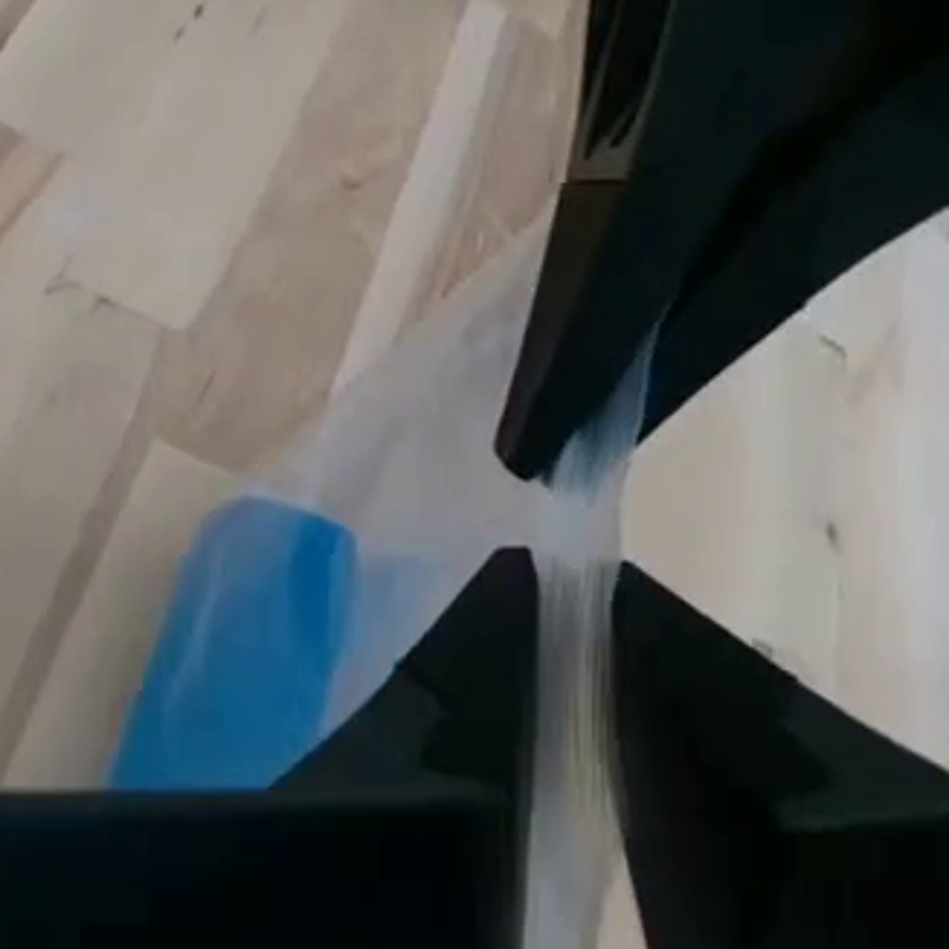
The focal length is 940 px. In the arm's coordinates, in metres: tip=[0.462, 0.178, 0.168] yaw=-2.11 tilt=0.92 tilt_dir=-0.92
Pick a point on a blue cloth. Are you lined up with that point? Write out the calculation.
Blue cloth: at (224, 715)
Going straight down, the gripper lands at: (254, 754)
Offset right in the image ≈ -0.007 m
Offset up in the image ≈ 0.009 m
Image right, in the arm's axes = (cos(yaw), sin(yaw)) = (cos(-2.11), sin(-2.11)) = (-0.513, -0.858)
Image up, in the arm's axes = (-sin(yaw), cos(yaw)) = (0.858, -0.513)
Move = offset right * image right + offset up * image up = -0.007 * (-0.513, -0.858) + 0.009 * (0.858, -0.513) = (0.011, 0.001) m
Target = tip + move = (0.462, 0.178) + (0.011, 0.001) = (0.473, 0.179) m
Length of the move = sqrt(0.011^2 + 0.001^2) = 0.011 m
Lined up (within 0.02 m)? 0.011 < 0.02, so yes
